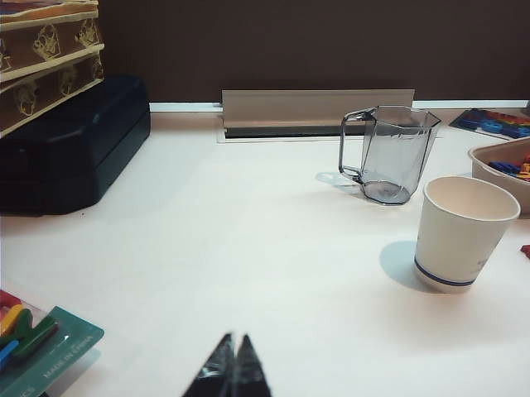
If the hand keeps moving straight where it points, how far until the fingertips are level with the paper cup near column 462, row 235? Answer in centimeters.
Something like 18.1cm.

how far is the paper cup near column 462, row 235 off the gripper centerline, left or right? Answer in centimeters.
Around 15.7cm to the right.

